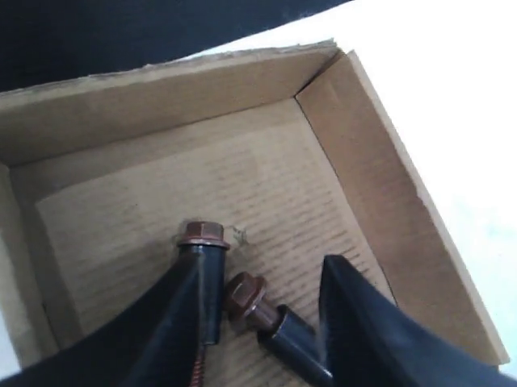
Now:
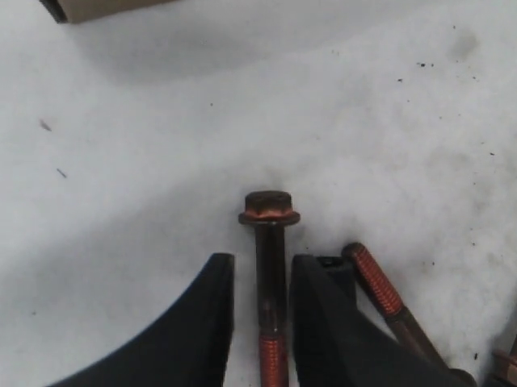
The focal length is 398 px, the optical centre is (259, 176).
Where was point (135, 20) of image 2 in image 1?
out of view
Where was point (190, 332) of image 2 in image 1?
on the gripper
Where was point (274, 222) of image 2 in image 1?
moved
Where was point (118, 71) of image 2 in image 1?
out of view
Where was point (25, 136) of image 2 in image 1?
out of view
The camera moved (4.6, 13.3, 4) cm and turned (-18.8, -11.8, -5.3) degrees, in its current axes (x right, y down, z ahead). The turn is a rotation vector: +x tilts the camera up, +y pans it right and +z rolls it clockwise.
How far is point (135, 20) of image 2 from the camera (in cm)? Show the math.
In image 1: out of view, so can't triangulate
Depth ≈ 13.3 cm
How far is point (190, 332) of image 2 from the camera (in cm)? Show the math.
In image 1: it moves with the camera, so can't triangulate
Depth ≈ 7.4 cm
